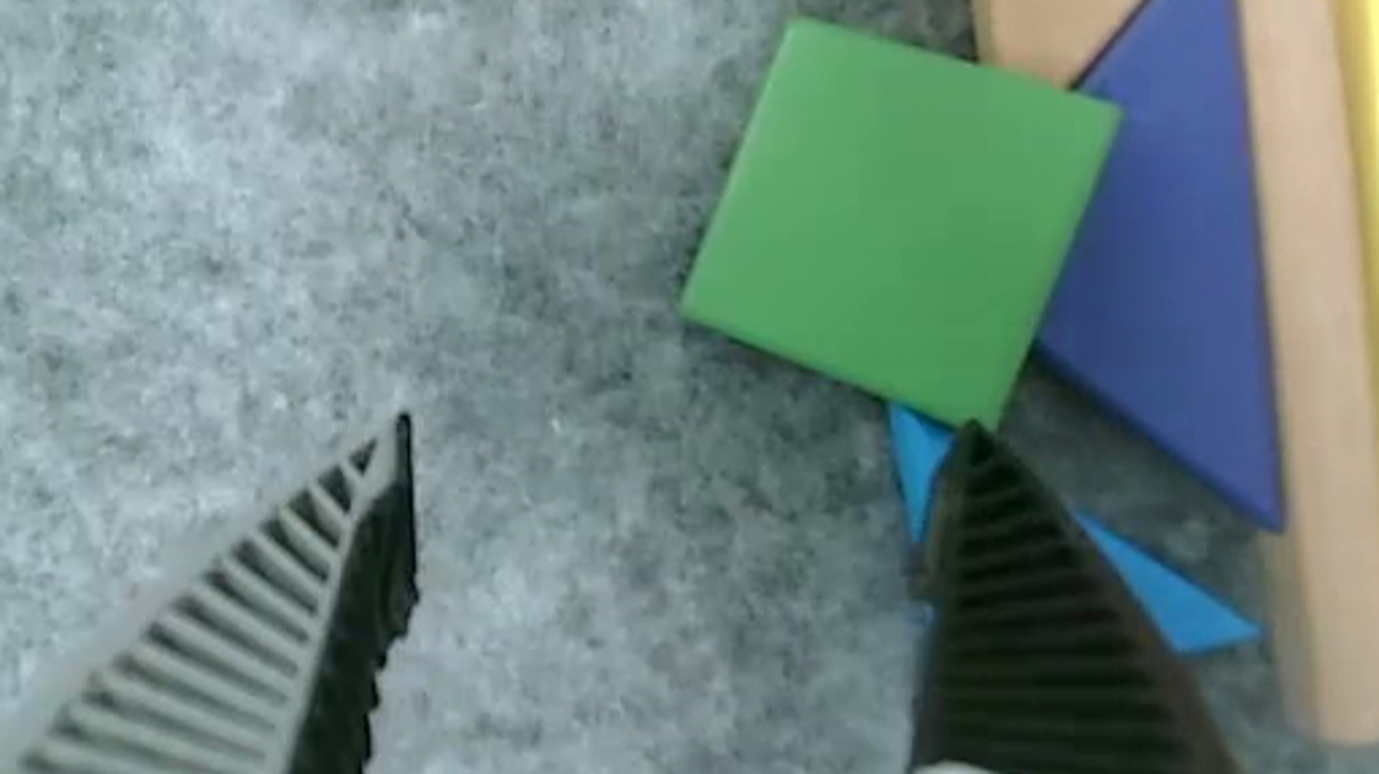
[request] Does the green square come in wider than 0.6 inches?
[reply] Yes
[request] If we moved the green square instead of the camera, which way sideways would it need to go to be horizontally centred in the photo?
[reply] Left
